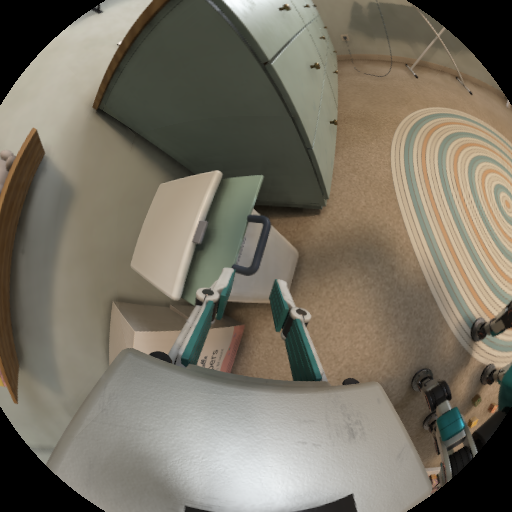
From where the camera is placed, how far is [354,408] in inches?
1.40

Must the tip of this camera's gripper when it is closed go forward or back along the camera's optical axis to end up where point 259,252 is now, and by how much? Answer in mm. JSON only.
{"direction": "forward", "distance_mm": 74}

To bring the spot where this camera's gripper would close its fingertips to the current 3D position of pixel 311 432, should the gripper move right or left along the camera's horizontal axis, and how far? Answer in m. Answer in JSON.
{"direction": "right", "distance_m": 0.018}

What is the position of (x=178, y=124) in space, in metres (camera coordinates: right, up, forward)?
(-0.225, 0.382, 0.387)

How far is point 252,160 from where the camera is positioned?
51.3 centimetres

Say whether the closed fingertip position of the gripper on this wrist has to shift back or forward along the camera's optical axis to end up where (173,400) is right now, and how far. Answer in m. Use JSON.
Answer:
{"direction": "back", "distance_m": 0.138}

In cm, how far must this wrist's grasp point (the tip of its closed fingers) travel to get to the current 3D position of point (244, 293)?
28.7

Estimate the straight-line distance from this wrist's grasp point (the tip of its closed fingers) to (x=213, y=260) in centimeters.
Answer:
13.6

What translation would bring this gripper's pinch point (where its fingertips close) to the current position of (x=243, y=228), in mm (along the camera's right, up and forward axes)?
(-16, 77, 101)

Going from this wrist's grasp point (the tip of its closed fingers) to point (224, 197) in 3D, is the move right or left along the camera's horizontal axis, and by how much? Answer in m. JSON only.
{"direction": "left", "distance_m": 0.054}

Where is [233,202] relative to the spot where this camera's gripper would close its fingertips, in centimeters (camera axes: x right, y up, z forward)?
(-3.5, 12.7, 12.7)

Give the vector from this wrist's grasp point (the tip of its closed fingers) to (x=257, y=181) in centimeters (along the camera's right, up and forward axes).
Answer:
(0.6, 15.9, 11.3)

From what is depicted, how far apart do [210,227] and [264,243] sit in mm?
116

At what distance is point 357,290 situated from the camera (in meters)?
0.59

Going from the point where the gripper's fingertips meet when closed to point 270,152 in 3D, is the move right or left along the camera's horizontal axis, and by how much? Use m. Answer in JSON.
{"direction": "right", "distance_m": 0.045}

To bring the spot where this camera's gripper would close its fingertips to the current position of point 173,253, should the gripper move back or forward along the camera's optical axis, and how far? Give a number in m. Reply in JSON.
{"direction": "forward", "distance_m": 0.129}

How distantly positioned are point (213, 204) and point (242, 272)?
153 millimetres

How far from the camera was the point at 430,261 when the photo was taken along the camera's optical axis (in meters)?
0.46

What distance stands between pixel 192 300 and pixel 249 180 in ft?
0.75

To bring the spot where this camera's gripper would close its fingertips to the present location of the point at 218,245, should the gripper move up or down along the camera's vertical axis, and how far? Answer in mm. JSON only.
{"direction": "up", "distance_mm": 52}
